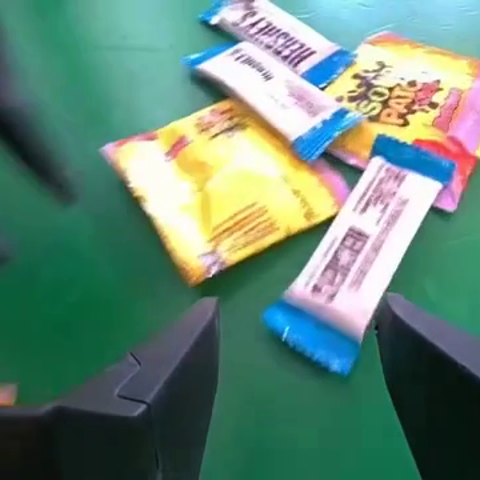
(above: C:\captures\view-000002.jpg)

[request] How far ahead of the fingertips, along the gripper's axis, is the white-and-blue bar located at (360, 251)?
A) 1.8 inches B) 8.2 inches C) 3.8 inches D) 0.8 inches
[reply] A
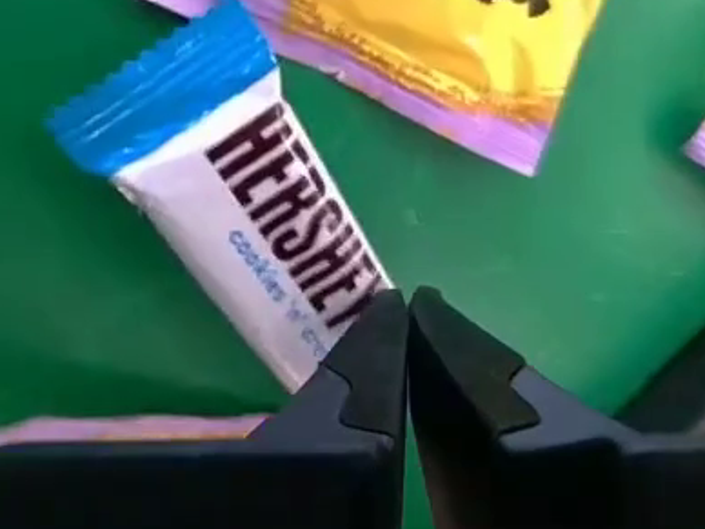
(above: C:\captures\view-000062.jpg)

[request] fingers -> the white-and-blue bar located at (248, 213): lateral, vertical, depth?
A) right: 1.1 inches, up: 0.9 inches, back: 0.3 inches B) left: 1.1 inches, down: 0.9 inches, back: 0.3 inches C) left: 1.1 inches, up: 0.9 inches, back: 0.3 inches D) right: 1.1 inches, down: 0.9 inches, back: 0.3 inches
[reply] C
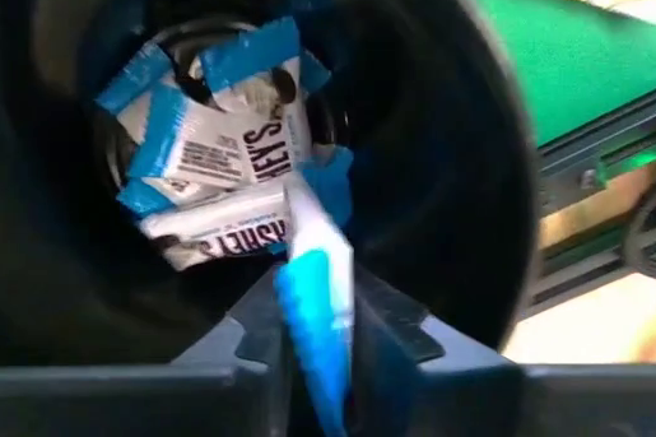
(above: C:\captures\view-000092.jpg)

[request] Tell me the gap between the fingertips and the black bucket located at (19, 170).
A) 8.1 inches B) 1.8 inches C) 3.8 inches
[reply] C
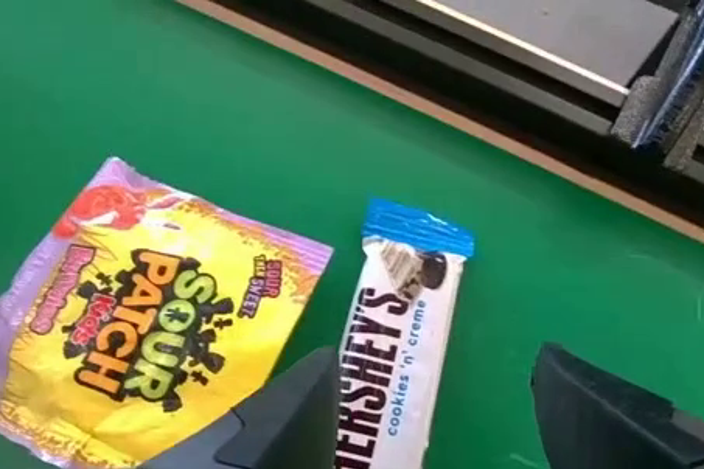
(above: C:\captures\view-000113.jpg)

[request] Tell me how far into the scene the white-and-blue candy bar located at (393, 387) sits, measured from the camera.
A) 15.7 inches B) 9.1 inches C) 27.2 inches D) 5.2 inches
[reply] D
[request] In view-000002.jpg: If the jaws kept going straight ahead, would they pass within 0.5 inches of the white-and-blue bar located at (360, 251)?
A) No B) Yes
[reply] A
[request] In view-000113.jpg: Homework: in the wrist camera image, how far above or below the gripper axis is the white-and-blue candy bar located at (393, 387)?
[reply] Down: 0.7 inches.
